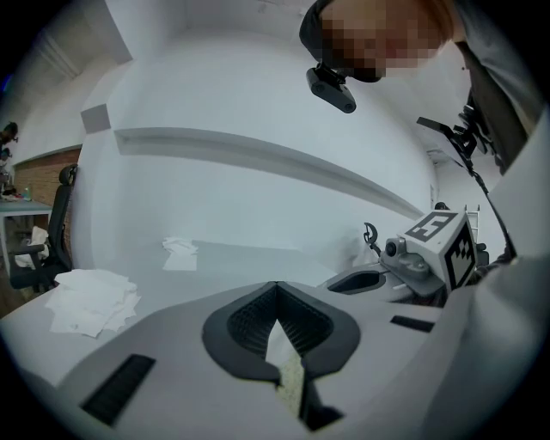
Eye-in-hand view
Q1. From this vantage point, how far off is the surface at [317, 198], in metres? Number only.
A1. 1.06

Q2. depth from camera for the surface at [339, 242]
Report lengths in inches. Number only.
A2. 45

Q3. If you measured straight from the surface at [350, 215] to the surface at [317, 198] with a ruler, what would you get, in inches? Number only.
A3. 16

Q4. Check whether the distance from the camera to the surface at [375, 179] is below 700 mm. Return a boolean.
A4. False

